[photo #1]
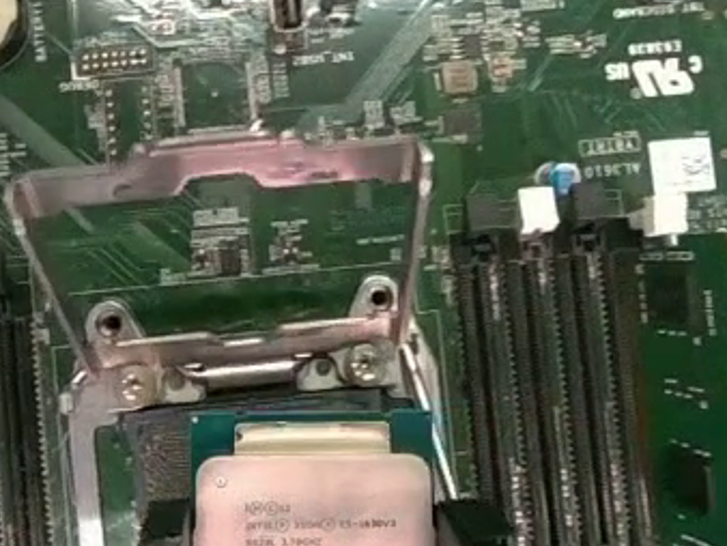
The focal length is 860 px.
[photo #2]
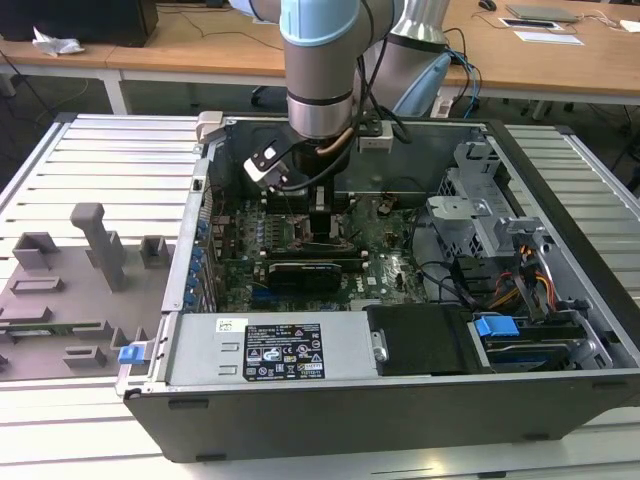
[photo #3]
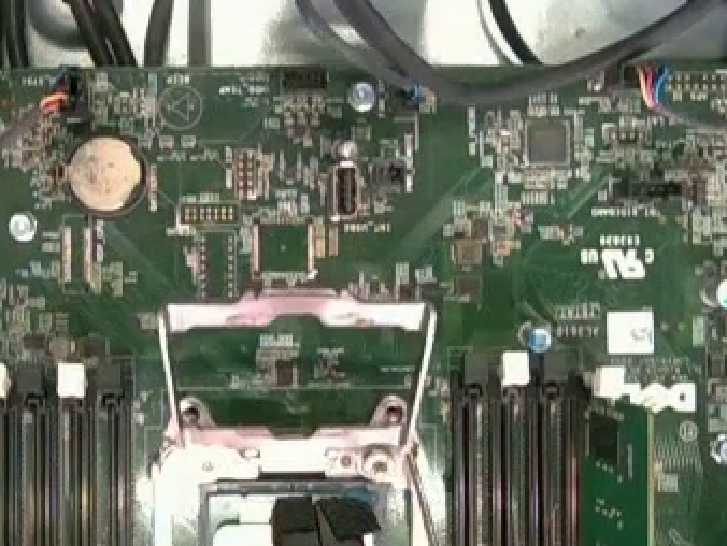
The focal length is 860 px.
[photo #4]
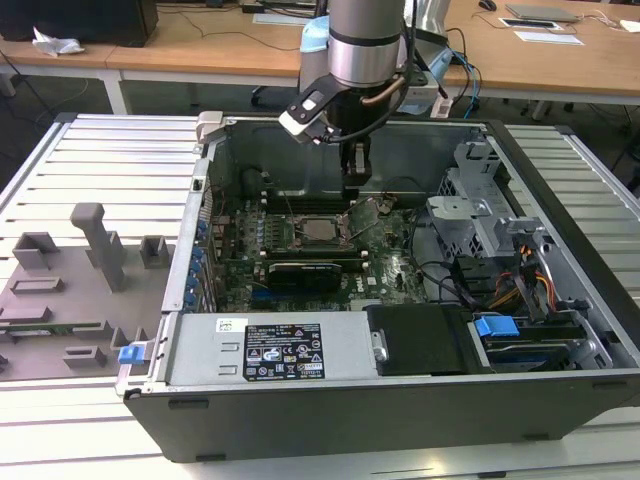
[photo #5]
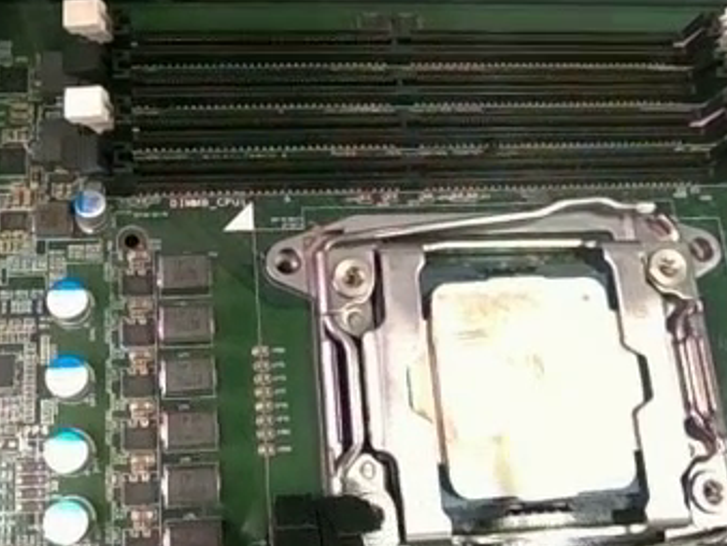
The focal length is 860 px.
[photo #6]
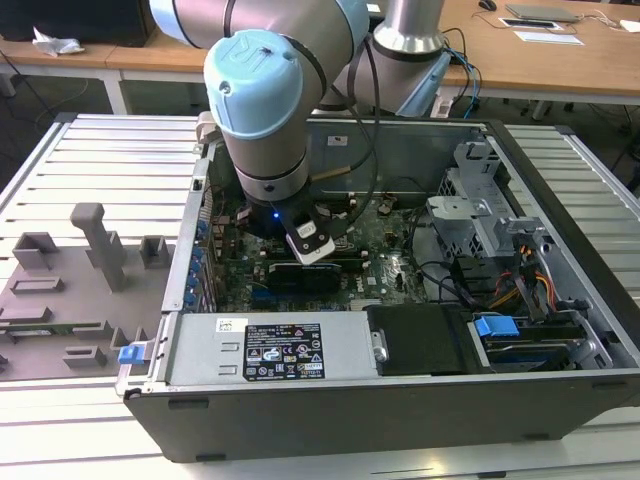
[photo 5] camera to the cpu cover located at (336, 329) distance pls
17.4 cm
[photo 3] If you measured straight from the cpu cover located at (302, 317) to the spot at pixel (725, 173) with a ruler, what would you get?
12.5 cm
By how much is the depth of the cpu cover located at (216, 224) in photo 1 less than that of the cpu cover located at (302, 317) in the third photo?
5.9 cm
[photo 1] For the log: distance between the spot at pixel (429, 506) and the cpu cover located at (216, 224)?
6.8 cm
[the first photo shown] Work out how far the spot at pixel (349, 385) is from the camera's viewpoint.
17.0 cm
